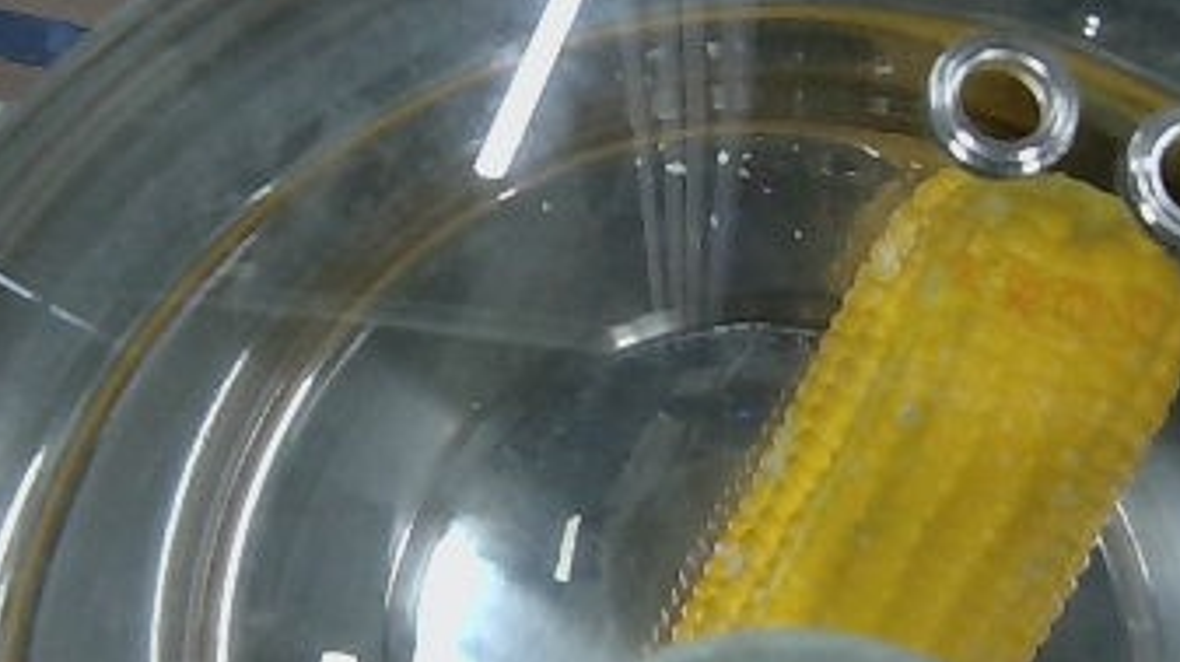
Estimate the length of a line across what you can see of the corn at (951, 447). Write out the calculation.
Physical span ≈ 4.8 cm
Edge pixels: (808, 369), (1102, 531)
Span in the image = sqrt((1102 - 808)^2 + (531 - 369)^2) = 336 px
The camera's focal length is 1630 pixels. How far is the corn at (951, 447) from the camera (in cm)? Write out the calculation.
Distance from the camera = focal length * physical span / span in the image = 1630 * 4.8 / 336 = 23.3 cm
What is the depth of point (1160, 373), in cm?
22.9
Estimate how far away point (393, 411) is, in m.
0.280
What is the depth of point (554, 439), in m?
0.297
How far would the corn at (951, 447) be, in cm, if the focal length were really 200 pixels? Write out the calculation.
Distance from the camera = focal length * physical span / span in the image = 200 * 4.8 / 336 = 2.9 cm
